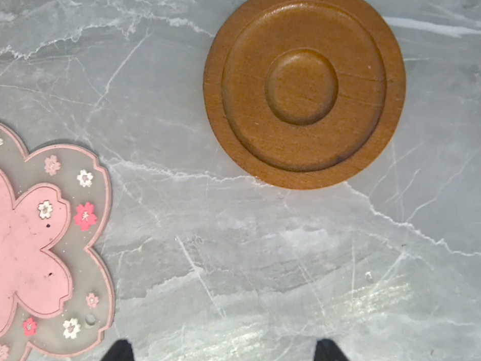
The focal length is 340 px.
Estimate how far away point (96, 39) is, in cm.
21.7
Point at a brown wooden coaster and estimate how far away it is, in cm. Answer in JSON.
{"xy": [304, 85], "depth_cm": 19.6}
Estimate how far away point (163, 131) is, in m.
0.21
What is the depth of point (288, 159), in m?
0.19
